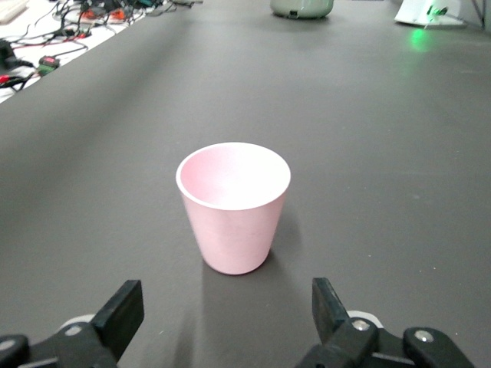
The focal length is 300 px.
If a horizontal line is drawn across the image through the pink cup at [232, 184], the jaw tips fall below it.
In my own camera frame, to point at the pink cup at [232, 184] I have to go up.
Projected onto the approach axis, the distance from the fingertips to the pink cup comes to 8 cm.
